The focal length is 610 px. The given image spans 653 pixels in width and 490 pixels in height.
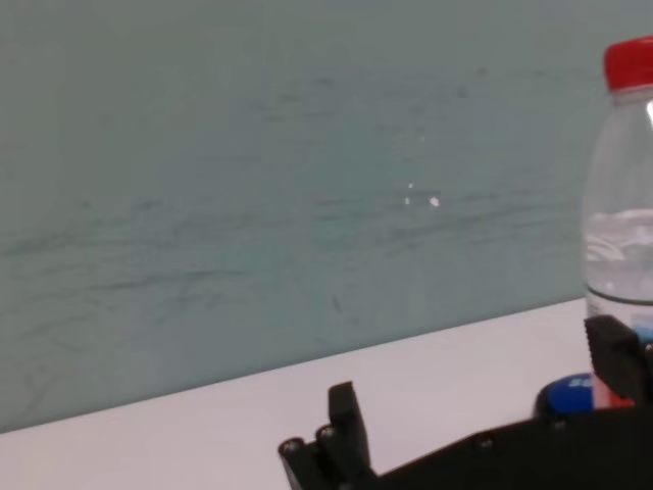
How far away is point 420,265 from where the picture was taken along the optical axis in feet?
1.874

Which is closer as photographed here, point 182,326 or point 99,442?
point 99,442

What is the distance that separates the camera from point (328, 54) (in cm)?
51.1

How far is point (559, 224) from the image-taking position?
60.3 cm

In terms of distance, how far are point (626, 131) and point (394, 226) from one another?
1.036 feet

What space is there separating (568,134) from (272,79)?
0.940ft

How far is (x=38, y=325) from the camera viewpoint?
1.612 feet

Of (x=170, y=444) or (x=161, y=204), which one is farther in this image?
(x=161, y=204)

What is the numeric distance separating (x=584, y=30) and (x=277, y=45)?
11.30 inches

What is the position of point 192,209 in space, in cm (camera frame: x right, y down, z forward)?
(-11.7, -3.8, 50.6)

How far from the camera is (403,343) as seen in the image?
1.854ft

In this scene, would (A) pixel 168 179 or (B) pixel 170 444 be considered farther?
(A) pixel 168 179

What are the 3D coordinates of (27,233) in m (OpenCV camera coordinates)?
(-0.236, -0.018, 0.476)

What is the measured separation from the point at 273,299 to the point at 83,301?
0.507 feet

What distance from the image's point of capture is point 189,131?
49.3cm

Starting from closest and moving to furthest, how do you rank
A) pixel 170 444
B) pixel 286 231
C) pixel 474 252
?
pixel 170 444, pixel 286 231, pixel 474 252

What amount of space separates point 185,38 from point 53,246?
19.2cm

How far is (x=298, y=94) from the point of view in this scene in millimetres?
511

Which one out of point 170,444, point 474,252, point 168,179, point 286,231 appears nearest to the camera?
point 170,444

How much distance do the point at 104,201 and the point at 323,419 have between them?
0.240 meters

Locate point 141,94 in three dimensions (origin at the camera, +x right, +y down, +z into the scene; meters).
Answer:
(-0.149, -0.125, 0.478)

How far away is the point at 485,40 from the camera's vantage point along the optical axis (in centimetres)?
54.5

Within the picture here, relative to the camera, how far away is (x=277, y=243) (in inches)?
20.89
